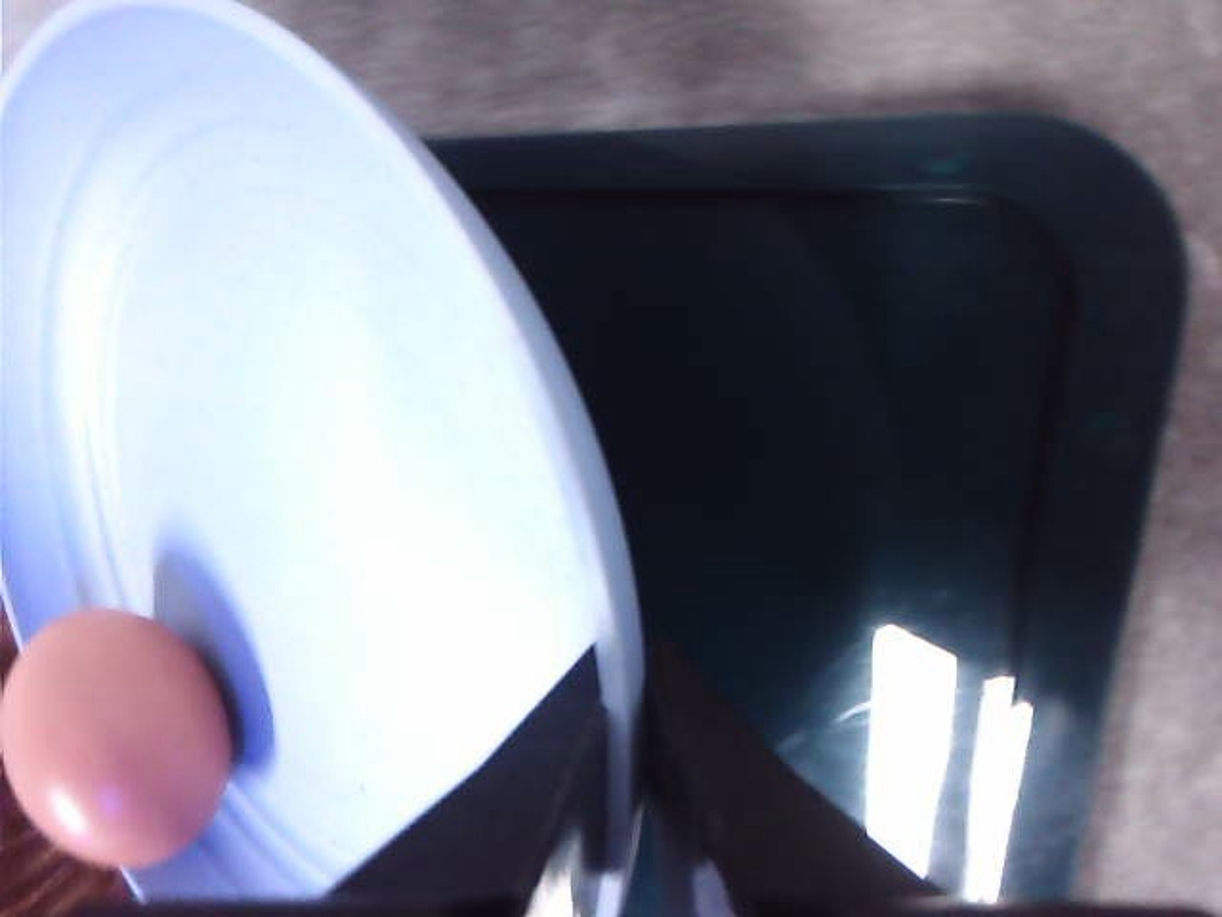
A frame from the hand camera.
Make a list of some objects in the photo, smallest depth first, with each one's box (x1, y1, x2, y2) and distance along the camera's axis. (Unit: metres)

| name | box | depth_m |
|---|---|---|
| dark green tray | [432, 117, 1184, 898] | 0.132 |
| pink ball | [0, 609, 233, 867] | 0.168 |

